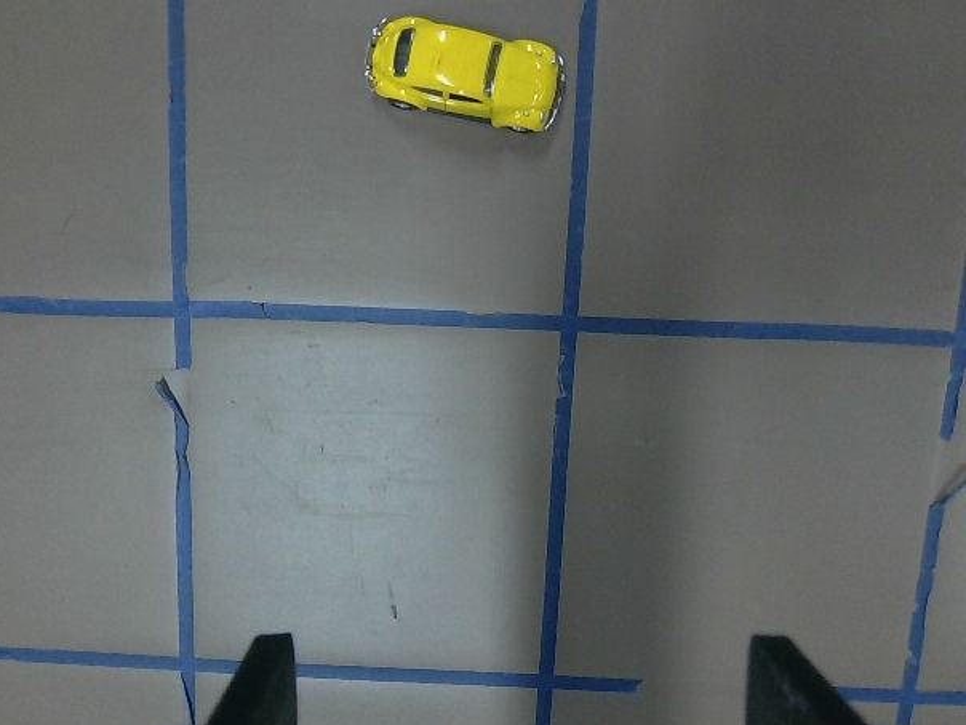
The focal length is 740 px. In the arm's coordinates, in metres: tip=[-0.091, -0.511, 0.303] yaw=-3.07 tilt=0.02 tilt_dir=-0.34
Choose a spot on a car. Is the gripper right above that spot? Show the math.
Car: pixel (424, 64)
Spot straight below the gripper: (488, 424)
Offset right in the image ~ -0.031 m
Offset up in the image ~ 0.209 m
Image right, in the arm's axes = (cos(yaw), sin(yaw)) = (cos(-3.07), sin(-3.07)) = (-0.997, -0.072)
Image up, in the arm's axes = (-sin(yaw), cos(yaw)) = (0.072, -0.997)
Move = offset right * image right + offset up * image up = -0.031 * (-0.997, -0.072) + 0.209 * (0.072, -0.997) = (0.046, -0.206) m
New position = tip + move = (-0.091, -0.511) + (0.046, -0.206) = (-0.045, -0.717) m
Length of the move = sqrt(0.046**2 + (-0.206)**2) = 0.211 m
Lined up (within 0.02 m)? 0.211 >= 0.02, so no
